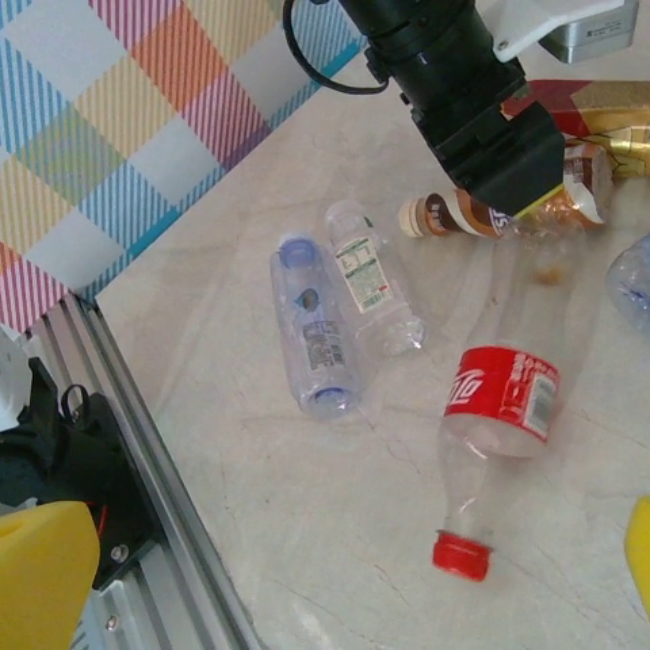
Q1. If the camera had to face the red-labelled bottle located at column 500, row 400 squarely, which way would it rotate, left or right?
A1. right

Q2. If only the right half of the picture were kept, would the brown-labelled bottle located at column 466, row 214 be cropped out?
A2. no

